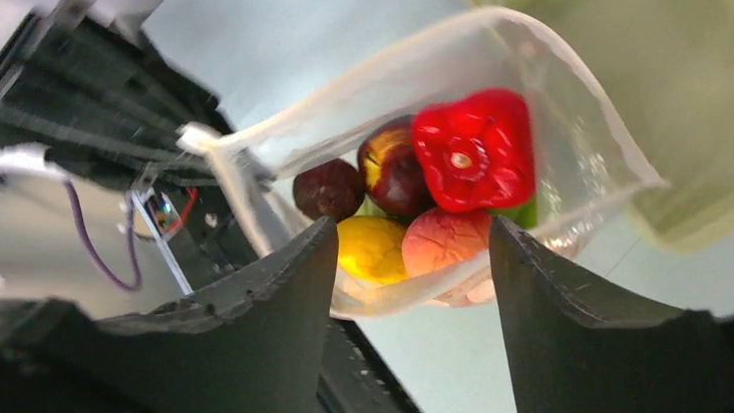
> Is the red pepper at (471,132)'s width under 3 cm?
no
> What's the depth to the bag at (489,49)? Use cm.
20.8 cm
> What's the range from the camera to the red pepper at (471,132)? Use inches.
9.2 in
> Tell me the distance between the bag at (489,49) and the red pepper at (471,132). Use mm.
46 mm
